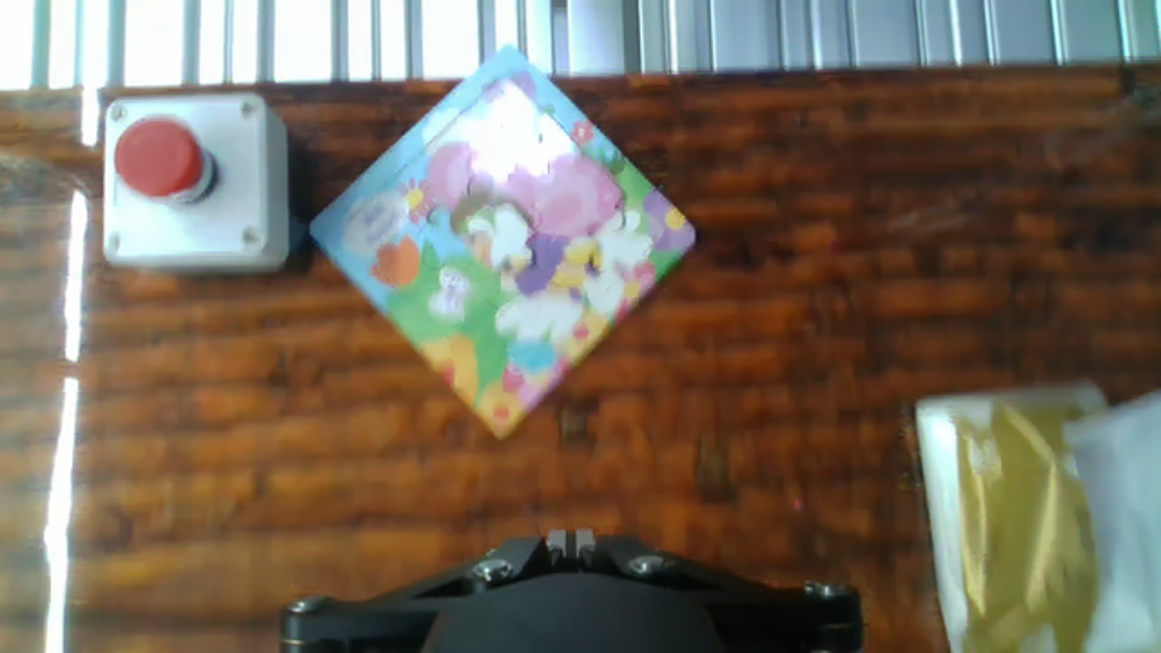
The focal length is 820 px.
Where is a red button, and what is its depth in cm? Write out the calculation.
Position in the image: (158, 153)
Edges: (115, 157), (200, 157)
Apparent size = 200 - 115 = 85 px
Physical size ≈ 3.4 cm
Distance from the camera = focal length × physical size / apparent size = 820 × 3.4 / 85 = 32.8 cm
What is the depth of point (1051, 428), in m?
0.380
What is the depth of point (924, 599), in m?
0.423
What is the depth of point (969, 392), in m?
0.438
